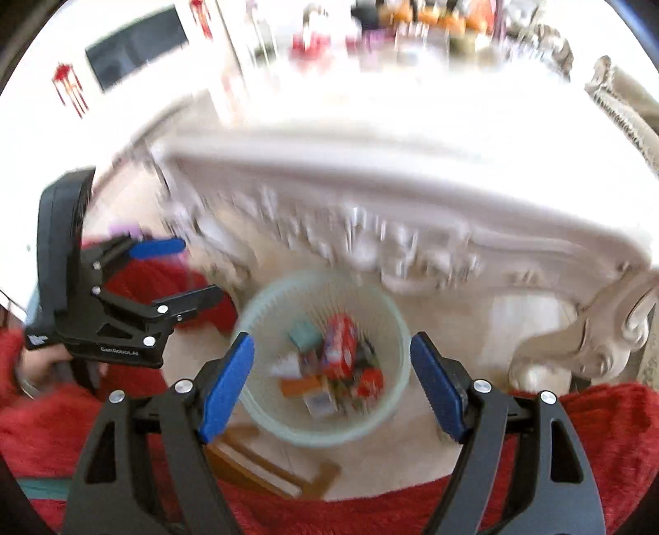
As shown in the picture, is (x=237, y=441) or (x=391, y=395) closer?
(x=391, y=395)

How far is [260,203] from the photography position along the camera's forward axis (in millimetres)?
289

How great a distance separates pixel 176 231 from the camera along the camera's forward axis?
1.384 feet

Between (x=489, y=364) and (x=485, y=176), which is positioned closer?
(x=485, y=176)

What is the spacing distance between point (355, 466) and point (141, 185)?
6.730 feet

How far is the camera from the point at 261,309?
371 mm

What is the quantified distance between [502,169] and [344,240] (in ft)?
0.553

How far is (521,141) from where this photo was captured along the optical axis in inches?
3.93

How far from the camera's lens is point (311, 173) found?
17.0 cm

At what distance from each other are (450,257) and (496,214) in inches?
3.00

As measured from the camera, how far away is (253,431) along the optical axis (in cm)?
45.8

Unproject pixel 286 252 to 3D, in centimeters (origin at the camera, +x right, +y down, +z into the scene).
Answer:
(-13.3, -5.0, 70.5)

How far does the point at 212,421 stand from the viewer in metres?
0.062

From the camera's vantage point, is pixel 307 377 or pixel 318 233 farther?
pixel 307 377

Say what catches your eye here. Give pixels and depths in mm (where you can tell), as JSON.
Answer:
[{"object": "scrolled leg", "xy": [597, 350]}, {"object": "red wrapper", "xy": [340, 346], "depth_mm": 416}, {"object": "pale green mesh basket", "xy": [330, 439]}, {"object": "white table", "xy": [371, 194], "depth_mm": 182}, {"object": "teal box", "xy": [305, 336], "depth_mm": 440}]

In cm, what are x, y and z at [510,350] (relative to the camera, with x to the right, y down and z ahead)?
(41.4, 18.9, 46.0)

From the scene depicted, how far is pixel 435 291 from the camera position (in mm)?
267

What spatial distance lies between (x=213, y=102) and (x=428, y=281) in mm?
326
